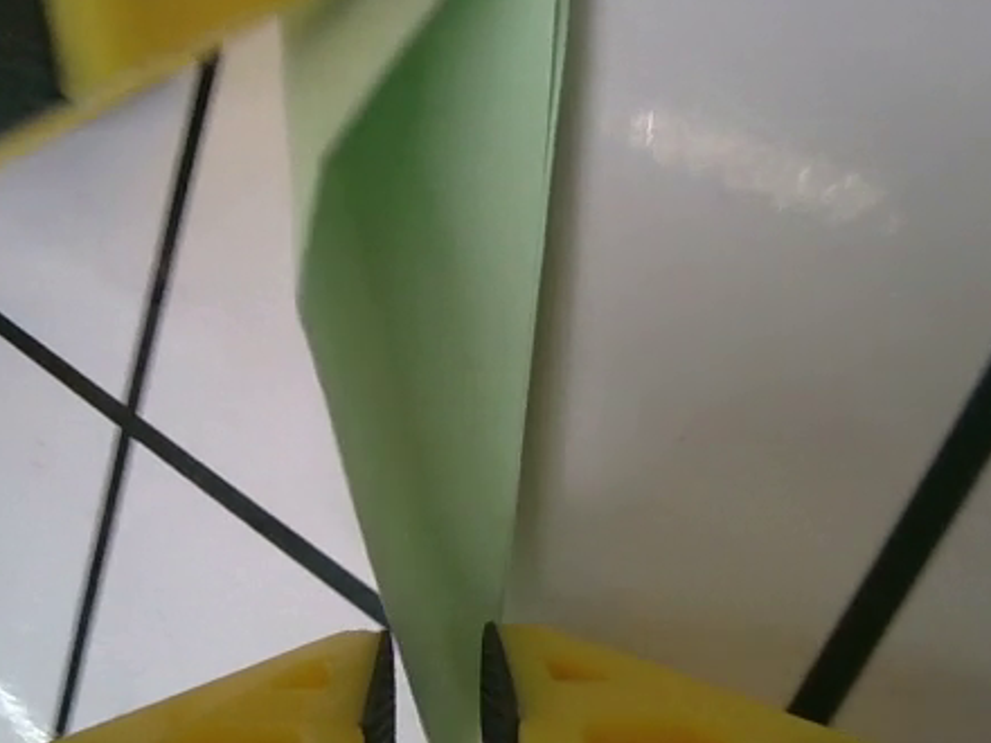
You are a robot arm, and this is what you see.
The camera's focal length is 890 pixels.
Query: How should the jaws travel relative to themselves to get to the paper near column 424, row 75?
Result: Approximately 2 mm to the left, 55 mm up and 34 mm forward.
